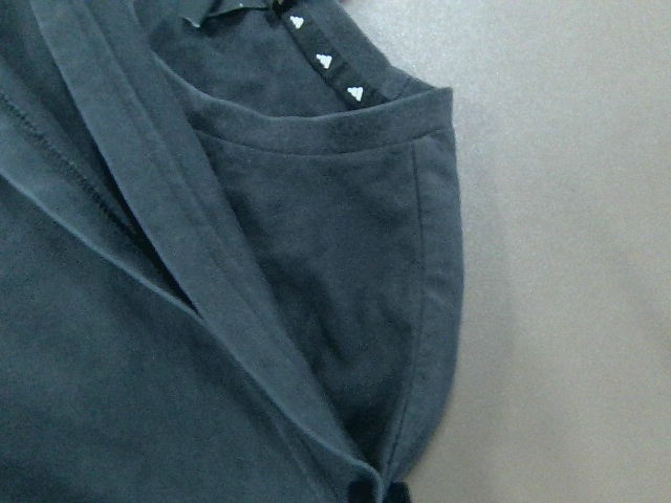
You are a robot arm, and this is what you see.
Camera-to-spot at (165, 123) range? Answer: Around 0.194 meters
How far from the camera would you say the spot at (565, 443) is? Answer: Around 0.158 meters
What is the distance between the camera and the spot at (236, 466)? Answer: Around 0.170 meters
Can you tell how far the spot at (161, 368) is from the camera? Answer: Around 0.180 meters
